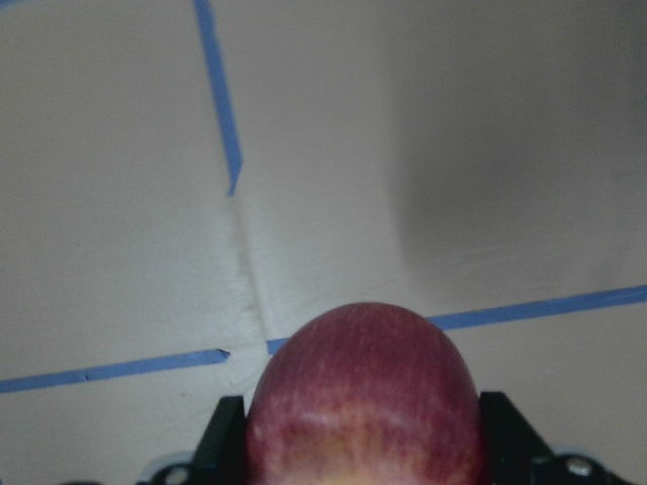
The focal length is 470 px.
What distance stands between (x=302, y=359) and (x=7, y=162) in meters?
0.27

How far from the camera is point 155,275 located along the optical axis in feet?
0.98

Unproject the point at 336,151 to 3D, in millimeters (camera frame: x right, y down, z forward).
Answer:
(6, -52, 268)

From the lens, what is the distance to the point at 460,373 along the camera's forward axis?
13.6 centimetres

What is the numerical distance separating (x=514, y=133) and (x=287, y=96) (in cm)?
12.6

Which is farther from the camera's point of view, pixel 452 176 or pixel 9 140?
pixel 9 140

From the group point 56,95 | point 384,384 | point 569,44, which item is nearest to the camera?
point 384,384

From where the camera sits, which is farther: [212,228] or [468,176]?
[212,228]

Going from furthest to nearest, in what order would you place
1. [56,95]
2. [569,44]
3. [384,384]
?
[56,95] → [569,44] → [384,384]

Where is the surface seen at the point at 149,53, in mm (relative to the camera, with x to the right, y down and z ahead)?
(-101, -109, 270)

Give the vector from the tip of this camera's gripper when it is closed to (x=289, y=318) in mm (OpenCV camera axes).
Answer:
(-34, -10, 133)

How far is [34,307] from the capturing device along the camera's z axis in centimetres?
31.6

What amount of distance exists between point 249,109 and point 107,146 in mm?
91

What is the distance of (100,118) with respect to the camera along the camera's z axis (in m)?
0.28

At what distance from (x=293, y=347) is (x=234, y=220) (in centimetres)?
15.4

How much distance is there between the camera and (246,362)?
11.97 inches

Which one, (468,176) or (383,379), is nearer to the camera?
(383,379)

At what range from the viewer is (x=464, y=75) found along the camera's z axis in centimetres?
25.1

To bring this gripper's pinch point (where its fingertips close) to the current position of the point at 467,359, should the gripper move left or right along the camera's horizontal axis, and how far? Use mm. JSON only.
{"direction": "right", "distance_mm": 74}

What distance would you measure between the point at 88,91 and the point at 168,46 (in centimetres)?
5.7

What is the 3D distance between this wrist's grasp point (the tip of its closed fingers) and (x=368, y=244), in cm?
13.0

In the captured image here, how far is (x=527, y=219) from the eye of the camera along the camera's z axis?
10.33 inches

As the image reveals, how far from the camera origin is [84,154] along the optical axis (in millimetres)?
288

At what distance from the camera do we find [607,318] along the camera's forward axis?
10.57 inches

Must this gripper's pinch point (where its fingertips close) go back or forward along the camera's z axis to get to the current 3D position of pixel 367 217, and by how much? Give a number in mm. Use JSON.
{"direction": "forward", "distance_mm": 113}

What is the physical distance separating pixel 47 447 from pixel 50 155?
0.696ft

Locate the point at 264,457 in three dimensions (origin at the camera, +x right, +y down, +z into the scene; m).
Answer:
(-0.016, 0.056, 0.124)
